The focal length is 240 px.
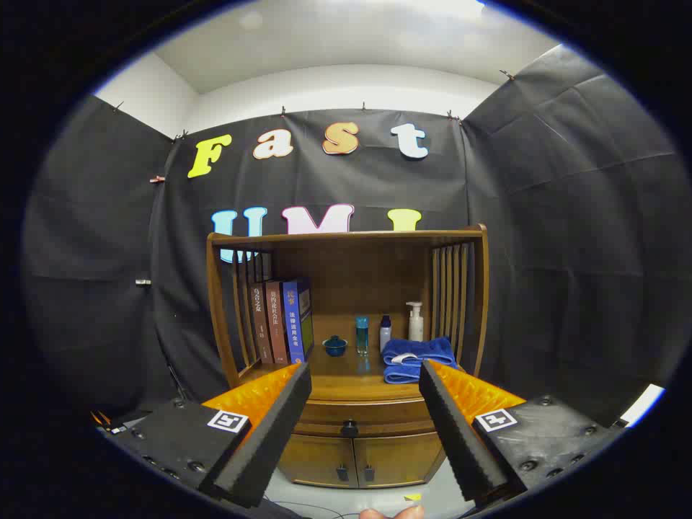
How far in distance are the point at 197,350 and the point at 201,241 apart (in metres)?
0.705

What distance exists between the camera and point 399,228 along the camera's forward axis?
3.553 ft

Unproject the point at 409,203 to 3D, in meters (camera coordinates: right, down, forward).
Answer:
(0.307, -0.317, 1.098)

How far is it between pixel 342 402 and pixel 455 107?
75.46 inches

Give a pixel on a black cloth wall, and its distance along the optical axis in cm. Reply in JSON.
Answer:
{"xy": [548, 216], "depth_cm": 64.2}

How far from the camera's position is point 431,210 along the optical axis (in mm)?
1094

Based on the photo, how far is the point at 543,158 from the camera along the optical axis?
2.016 ft

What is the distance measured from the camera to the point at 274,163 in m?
1.132

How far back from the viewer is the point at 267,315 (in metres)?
0.587

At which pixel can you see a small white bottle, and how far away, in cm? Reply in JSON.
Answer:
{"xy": [385, 333], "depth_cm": 64.3}

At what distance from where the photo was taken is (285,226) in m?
1.100

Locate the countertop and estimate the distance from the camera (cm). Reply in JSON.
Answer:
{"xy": [347, 385], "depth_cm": 47.0}

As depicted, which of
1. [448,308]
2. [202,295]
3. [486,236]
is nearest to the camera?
[486,236]

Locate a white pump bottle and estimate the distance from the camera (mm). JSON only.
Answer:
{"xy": [416, 322], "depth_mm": 647}

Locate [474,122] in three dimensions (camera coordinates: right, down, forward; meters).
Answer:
(0.753, -0.977, 1.046)

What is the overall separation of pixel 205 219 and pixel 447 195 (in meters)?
1.283

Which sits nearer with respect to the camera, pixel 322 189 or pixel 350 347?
pixel 350 347

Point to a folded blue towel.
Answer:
[418,358]

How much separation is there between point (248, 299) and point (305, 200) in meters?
0.699

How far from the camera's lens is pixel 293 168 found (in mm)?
1129

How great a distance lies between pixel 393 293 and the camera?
2.435ft

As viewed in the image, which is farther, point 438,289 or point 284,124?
point 284,124

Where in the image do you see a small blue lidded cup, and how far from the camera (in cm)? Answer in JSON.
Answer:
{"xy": [335, 344], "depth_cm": 64.2}
